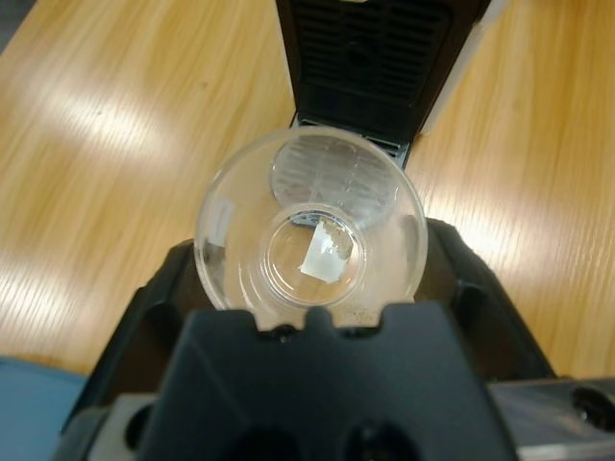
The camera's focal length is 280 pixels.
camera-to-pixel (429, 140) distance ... 22 cm
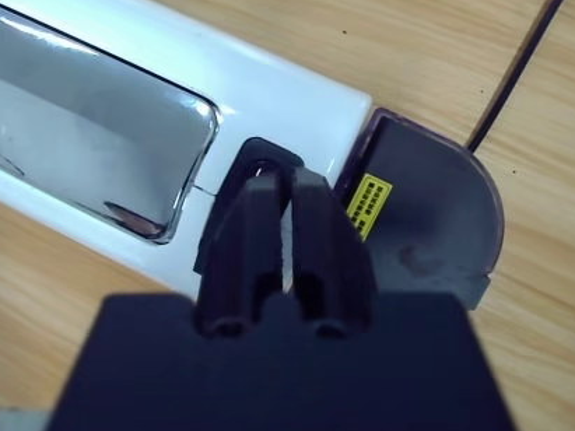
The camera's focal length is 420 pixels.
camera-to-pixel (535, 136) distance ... 32 cm
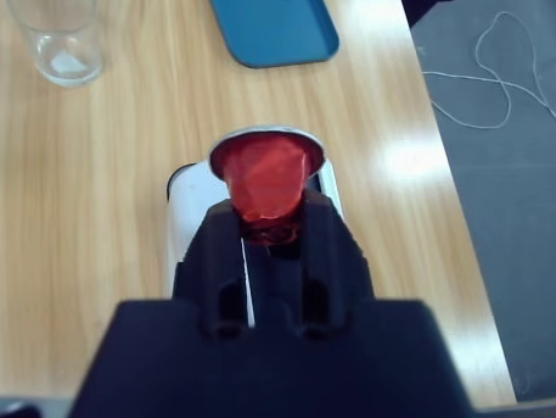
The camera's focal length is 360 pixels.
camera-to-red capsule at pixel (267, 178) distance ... 10 cm
